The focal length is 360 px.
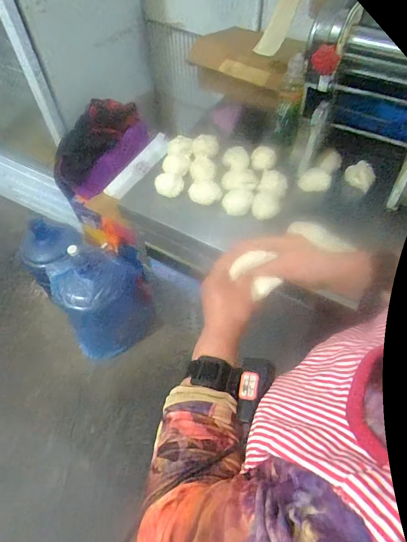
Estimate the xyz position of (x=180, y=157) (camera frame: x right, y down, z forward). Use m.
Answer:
(-0.061, -0.298, 0.938)

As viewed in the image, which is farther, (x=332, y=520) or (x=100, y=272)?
(x=100, y=272)

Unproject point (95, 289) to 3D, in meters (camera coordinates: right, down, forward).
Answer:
(-0.357, 0.061, 1.179)

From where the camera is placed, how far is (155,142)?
118.8cm

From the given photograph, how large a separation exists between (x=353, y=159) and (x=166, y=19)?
88.7 cm

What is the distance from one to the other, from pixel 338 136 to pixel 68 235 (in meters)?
1.040

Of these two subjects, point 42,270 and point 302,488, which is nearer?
point 302,488

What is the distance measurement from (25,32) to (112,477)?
5.013 feet

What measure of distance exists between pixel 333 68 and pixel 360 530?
75.9cm

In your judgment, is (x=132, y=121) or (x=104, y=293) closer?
(x=104, y=293)

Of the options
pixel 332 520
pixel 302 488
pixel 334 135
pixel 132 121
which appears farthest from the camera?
pixel 132 121

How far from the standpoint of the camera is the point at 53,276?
1245 mm

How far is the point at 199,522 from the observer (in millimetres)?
256

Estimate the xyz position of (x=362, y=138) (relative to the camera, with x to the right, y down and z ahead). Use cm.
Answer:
(37.1, -30.8, 83.2)

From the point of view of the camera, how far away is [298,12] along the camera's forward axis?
2.601 feet

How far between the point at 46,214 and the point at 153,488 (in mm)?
1722

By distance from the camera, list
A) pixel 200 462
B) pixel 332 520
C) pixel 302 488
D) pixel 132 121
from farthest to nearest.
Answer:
pixel 132 121, pixel 200 462, pixel 302 488, pixel 332 520

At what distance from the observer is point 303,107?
769 millimetres

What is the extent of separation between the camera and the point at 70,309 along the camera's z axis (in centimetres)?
122.8

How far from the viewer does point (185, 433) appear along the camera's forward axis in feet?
1.161

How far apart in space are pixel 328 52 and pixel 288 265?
1.487 feet

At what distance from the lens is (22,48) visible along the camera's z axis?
99.9cm

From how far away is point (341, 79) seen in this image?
28.05 inches
